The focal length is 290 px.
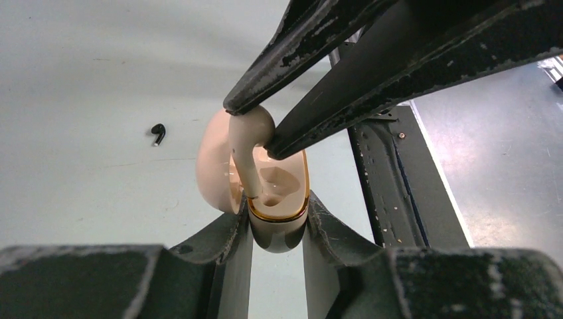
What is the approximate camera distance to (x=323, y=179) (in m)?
0.40

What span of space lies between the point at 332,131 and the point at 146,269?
5.7 cm

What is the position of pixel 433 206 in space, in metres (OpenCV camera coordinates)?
(0.209, 0.065, 0.395)

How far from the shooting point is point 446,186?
1.374ft

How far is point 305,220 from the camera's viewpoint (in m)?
0.11

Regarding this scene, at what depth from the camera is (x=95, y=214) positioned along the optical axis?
1.054ft

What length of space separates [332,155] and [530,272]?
394 millimetres

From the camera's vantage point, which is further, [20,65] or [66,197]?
[20,65]

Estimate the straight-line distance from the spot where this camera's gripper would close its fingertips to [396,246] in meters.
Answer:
0.27

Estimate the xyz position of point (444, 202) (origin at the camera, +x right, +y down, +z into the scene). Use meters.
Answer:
(0.228, 0.060, 0.402)

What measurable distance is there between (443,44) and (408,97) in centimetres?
1.3

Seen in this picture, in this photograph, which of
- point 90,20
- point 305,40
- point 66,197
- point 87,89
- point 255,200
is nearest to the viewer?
point 305,40

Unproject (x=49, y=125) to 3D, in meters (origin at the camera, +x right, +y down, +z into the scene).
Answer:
(-0.310, -0.045, 0.374)

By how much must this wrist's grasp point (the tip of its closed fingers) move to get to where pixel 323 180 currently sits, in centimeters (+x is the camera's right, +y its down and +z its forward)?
(5.7, 0.9, 24.6)

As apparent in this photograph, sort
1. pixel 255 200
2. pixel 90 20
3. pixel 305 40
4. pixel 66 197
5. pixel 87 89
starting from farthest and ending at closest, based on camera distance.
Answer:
pixel 90 20 > pixel 87 89 > pixel 66 197 > pixel 255 200 > pixel 305 40

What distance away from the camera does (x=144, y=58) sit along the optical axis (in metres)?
0.47

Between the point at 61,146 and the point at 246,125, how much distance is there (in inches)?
15.27

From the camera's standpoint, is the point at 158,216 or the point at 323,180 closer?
the point at 158,216

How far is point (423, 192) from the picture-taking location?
1.328ft

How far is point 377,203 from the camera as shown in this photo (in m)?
0.39

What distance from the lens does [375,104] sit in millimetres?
72

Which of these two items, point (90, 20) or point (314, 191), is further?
point (90, 20)

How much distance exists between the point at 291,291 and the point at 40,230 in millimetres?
277

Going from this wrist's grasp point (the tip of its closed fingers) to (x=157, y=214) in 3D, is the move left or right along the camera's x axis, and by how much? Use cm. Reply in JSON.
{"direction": "left", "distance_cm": 14.5}

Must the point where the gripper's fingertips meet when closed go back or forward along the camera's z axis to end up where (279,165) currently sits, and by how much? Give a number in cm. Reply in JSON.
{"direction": "back", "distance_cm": 4.4}

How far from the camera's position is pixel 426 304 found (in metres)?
0.03

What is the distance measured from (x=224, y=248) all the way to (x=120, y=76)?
46.0cm
